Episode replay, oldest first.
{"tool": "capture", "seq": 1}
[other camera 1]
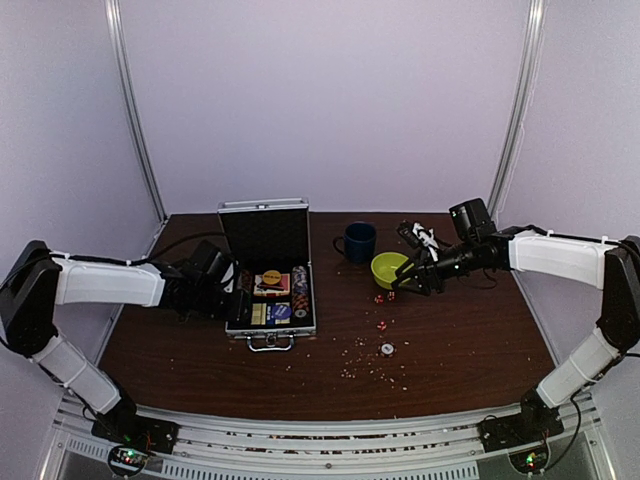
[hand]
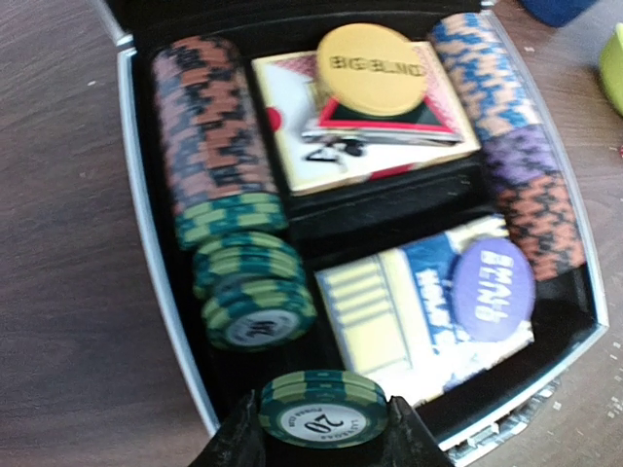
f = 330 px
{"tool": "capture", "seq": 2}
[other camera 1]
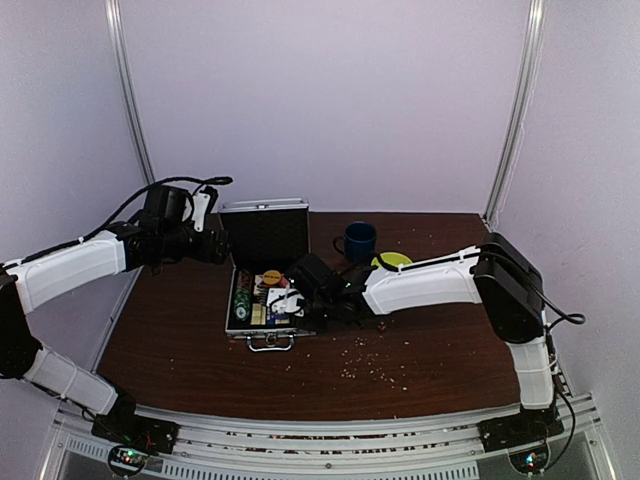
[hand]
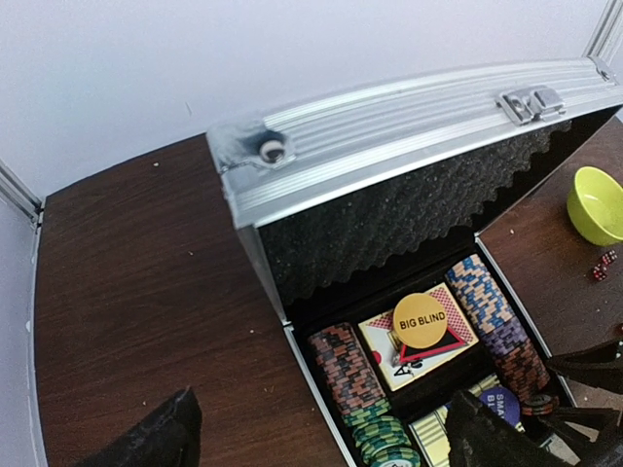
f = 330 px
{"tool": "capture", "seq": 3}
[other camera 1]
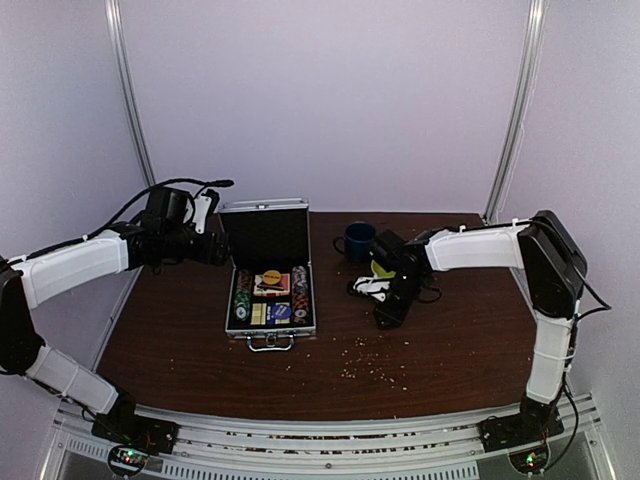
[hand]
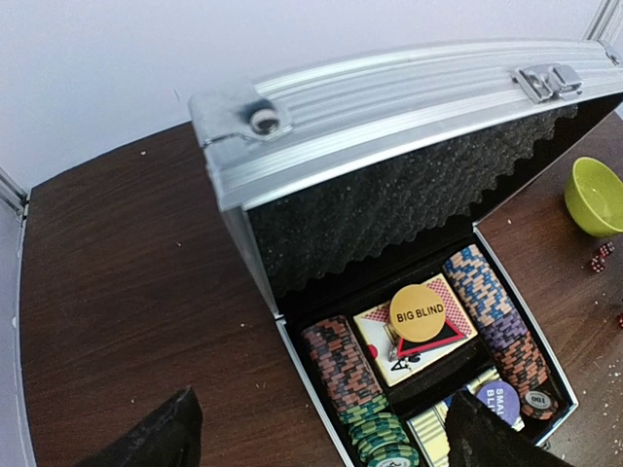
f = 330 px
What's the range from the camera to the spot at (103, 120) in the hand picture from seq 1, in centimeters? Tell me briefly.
Roughly 13.7 cm.
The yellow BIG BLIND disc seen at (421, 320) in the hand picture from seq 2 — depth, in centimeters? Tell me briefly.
Depth: 25.7 cm.
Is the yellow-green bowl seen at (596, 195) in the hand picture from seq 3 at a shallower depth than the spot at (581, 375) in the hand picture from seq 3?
Nope.
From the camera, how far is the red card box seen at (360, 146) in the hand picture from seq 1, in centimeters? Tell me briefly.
About 12.9 cm from the camera.
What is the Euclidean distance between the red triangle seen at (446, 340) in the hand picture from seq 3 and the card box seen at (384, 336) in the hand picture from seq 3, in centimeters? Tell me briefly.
Approximately 5.0 cm.
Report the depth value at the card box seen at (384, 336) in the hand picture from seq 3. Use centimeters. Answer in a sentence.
I'd estimate 25.5 cm.
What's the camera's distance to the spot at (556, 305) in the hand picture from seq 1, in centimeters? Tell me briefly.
Maybe 15.1 cm.
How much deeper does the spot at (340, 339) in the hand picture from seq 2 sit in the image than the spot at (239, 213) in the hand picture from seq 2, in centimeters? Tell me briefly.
Something like 17.6 cm.
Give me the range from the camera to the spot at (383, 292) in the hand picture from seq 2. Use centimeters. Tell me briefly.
Depth: 27.0 cm.
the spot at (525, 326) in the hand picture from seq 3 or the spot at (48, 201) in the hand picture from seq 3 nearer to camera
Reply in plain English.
Closer: the spot at (525, 326) in the hand picture from seq 3
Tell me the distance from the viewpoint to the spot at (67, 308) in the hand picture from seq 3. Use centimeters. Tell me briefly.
Depth: 27.9 cm.
